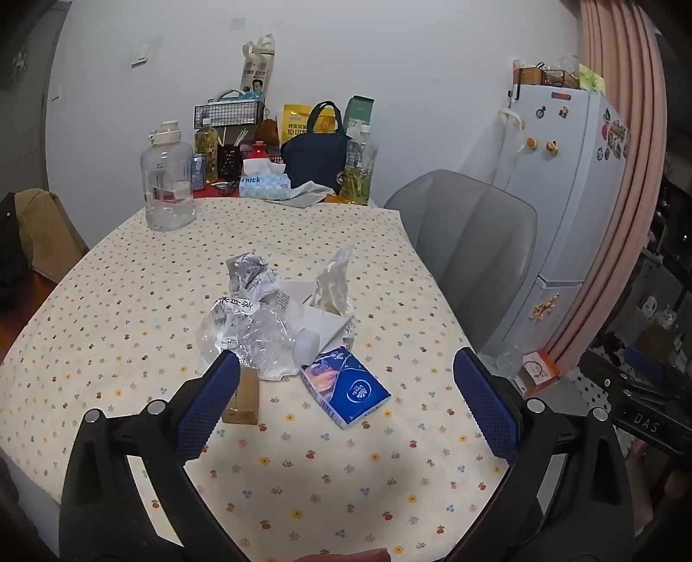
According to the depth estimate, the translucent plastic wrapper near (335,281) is 29.4 centimetres from the camera.
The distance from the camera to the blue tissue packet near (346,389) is 21.9 centimetres.
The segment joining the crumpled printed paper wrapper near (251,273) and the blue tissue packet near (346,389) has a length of 16.7 centimetres.
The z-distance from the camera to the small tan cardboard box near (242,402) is 18.3 centimetres.
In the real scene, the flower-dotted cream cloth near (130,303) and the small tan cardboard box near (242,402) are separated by 24.0 centimetres, point to point.
